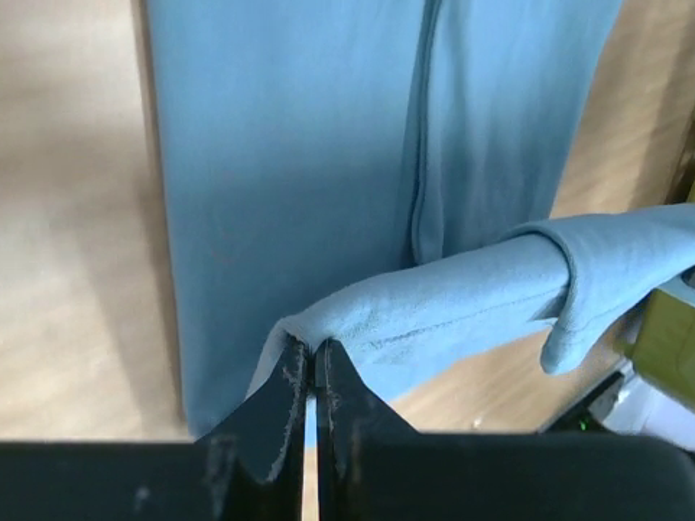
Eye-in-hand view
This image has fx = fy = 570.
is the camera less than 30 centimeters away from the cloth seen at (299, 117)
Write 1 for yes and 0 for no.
1
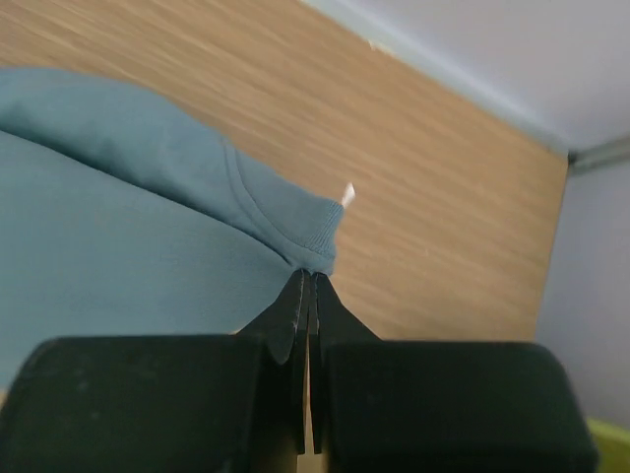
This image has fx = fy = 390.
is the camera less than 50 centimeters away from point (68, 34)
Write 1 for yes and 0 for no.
1
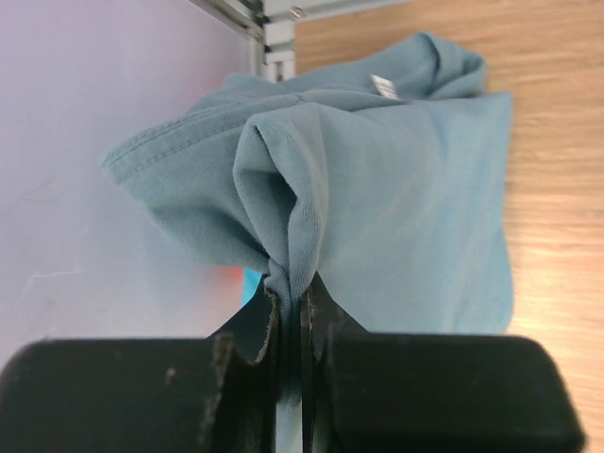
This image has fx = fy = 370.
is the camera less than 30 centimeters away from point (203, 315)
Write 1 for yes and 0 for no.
0
